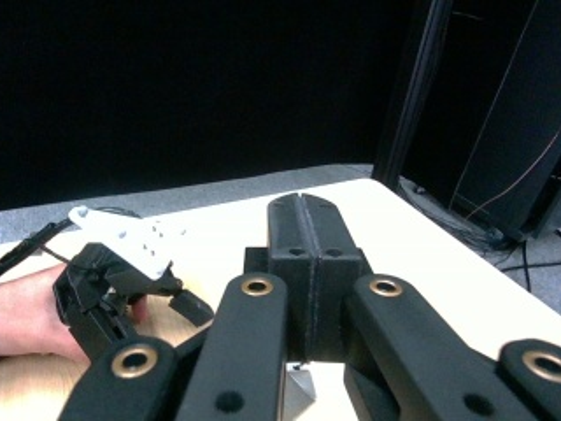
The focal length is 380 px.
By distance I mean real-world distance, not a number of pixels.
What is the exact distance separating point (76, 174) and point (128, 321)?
1329 mm

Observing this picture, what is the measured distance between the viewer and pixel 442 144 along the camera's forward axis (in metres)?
1.595

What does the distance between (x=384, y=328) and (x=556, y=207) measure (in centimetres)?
177.0

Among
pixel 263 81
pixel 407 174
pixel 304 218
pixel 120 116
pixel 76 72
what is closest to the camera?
pixel 304 218

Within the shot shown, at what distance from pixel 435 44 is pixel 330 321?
149.5cm

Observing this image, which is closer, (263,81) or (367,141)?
(263,81)

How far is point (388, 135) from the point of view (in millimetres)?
1549

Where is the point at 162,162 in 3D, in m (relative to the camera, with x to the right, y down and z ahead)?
(-0.484, -0.197, 1.528)

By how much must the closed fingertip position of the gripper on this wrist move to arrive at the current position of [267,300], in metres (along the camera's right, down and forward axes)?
(-0.005, 0.008, -0.043)

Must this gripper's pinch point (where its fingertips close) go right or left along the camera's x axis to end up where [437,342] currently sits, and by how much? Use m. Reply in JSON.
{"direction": "right", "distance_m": 0.021}

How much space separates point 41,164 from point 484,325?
145.4 centimetres

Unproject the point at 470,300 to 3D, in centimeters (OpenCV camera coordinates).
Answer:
(21.2, 10.1, 43.6)

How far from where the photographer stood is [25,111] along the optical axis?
1213 millimetres

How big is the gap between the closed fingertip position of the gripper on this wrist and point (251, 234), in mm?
394

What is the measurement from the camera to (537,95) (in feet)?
4.201

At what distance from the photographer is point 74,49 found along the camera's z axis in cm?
117.7

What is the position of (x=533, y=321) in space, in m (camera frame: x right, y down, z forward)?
(0.268, 0.118, 0.416)

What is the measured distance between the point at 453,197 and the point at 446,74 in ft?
1.609

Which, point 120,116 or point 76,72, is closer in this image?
point 76,72

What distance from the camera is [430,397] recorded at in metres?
0.049

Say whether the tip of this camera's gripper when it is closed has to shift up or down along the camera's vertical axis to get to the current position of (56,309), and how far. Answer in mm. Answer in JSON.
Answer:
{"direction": "down", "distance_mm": 64}

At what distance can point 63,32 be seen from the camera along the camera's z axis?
3.743ft

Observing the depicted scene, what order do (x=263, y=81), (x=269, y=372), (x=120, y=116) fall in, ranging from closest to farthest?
(x=269, y=372) → (x=120, y=116) → (x=263, y=81)

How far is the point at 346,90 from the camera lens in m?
1.697

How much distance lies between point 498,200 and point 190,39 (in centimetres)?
130.4

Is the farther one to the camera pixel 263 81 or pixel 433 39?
pixel 263 81

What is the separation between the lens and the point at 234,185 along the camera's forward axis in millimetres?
1815
